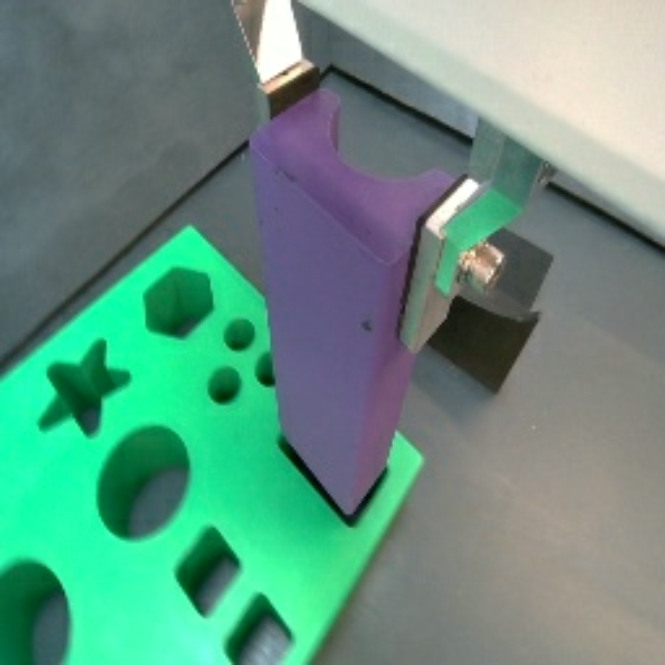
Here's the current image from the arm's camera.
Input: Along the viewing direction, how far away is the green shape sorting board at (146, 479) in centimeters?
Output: The depth is 28.2 centimeters.
